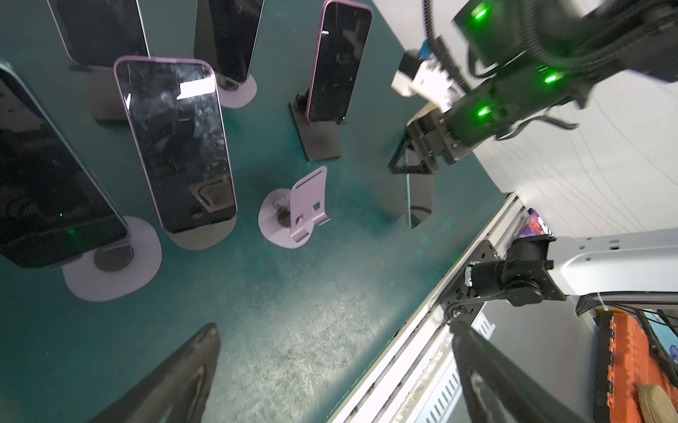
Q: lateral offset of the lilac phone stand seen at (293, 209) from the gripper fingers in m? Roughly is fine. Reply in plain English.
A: Just about 0.04 metres left.
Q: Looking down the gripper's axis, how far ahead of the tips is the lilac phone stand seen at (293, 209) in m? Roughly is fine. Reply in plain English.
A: Close to 0.18 metres.
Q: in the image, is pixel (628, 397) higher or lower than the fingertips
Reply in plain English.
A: Pixel (628, 397) is lower in the image.
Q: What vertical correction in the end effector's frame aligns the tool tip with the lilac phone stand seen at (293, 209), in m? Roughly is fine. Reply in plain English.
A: It's 0.04 metres down.
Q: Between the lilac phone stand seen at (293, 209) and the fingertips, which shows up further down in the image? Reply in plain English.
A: The fingertips are further down in the image.
